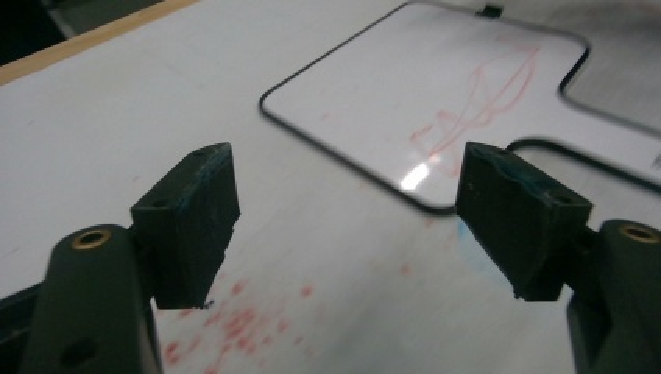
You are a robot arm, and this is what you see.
Q1. What is the range offset of point [424, 218] behind point [306, 304]?
A1. 2 cm.

Q2. I'd like the distance from the camera to point [643, 35].
[a] 47 cm [b] 26 cm [c] 14 cm [d] 85 cm
A2. b

Q3. Of point [300, 45] and point [137, 243], which is a longer way from the camera?
[a] point [300, 45] [b] point [137, 243]
A3. a

Q4. Can you tell me which is farther away, point [166, 45] or point [139, 94]?
[a] point [166, 45] [b] point [139, 94]
A4. a

